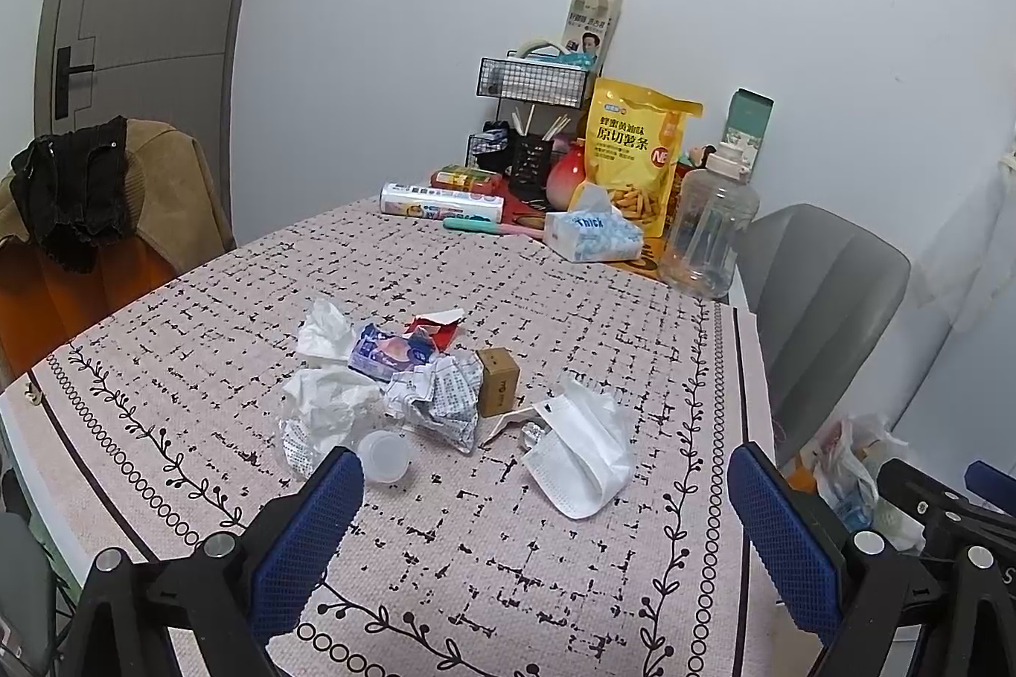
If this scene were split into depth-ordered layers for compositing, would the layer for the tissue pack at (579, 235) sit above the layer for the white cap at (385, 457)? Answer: no
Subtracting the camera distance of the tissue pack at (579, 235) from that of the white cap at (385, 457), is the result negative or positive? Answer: negative
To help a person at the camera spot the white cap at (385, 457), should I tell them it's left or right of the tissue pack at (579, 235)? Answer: left
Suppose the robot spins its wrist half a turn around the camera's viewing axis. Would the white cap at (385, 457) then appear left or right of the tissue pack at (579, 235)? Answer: right
